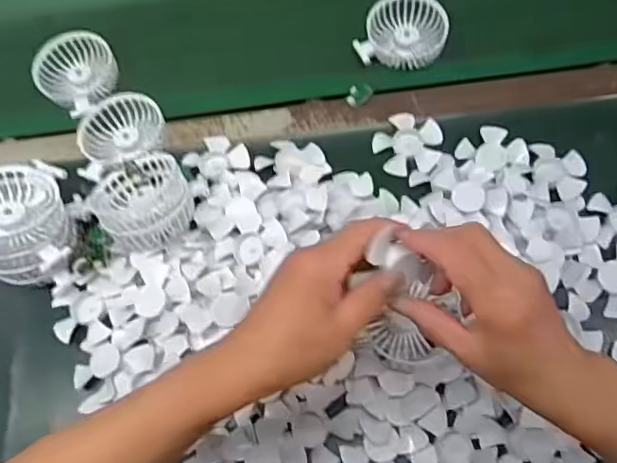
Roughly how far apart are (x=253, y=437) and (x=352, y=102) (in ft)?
1.169

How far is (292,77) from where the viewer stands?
3.056 ft

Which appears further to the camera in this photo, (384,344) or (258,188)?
(258,188)

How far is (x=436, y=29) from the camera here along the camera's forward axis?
2.060 feet

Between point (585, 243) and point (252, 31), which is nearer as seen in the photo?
point (585, 243)

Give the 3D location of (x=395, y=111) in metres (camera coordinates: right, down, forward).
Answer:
(0.097, -0.134, 0.621)

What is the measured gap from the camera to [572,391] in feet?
1.109

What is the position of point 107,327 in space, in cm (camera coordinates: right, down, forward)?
(-19.3, 9.2, 55.8)

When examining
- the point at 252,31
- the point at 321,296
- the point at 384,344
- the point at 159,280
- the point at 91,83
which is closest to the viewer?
the point at 321,296

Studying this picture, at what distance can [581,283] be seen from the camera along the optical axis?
0.526 meters

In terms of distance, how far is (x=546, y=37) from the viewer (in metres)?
0.657

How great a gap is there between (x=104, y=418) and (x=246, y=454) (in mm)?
175

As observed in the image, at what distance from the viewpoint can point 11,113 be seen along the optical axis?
84.7 centimetres

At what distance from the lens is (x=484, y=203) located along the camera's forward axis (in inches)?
21.03

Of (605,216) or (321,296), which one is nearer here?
(321,296)

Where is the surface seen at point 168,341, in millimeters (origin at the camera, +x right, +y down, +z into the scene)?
(-127, 100, 527)

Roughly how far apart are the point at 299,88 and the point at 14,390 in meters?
0.603

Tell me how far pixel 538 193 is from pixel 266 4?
0.538 meters

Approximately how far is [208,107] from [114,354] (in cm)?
54.9

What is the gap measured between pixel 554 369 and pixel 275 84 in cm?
72.5

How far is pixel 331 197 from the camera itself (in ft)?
1.832

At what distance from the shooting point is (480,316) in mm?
327

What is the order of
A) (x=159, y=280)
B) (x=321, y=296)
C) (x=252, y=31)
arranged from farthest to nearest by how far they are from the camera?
1. (x=252, y=31)
2. (x=159, y=280)
3. (x=321, y=296)
